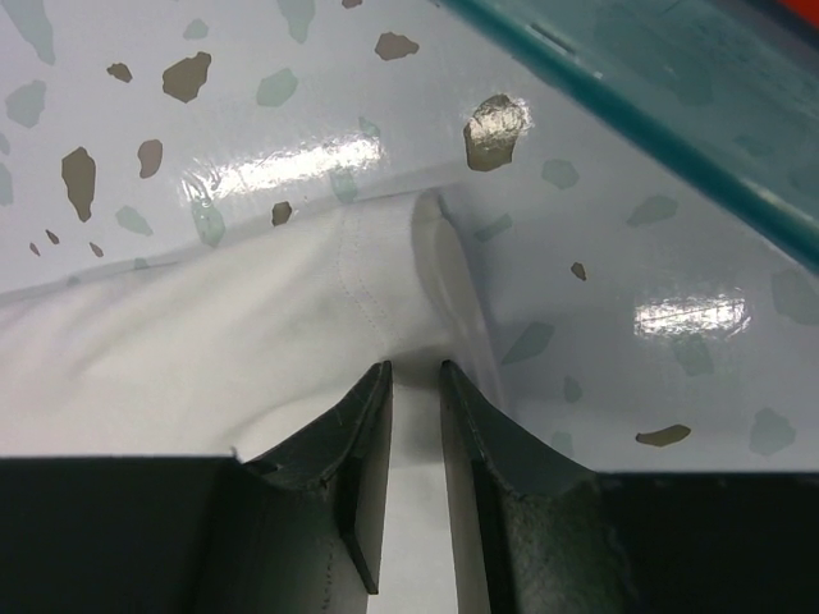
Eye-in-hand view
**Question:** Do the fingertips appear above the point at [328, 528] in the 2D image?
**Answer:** yes

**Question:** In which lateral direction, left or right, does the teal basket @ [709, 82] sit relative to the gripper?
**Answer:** right

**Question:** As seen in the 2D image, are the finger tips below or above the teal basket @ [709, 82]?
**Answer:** below

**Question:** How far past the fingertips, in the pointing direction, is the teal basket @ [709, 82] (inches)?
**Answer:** 1.1 inches

